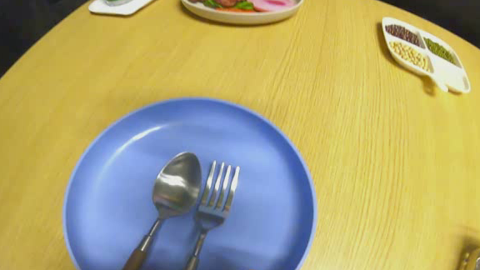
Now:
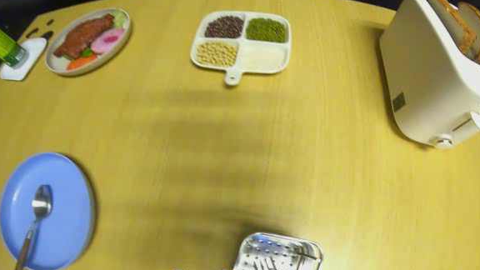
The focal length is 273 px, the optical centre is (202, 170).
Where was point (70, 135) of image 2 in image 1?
[230, 90]
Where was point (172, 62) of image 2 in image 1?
[361, 47]
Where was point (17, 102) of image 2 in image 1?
[116, 40]
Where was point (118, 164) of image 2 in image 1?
[326, 146]
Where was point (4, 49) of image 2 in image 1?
out of view
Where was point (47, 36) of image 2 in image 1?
out of view
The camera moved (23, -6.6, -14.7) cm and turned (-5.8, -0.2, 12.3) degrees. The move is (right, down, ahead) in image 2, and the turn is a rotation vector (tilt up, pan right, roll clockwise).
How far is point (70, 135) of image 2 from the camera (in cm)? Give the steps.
Match in image 1: (230, 90)
Lens distortion: too large to triangulate
Depth ~ 42.4 cm
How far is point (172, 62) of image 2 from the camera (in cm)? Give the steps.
Match in image 1: (361, 47)
Lens distortion: too large to triangulate
Depth ~ 42.5 cm
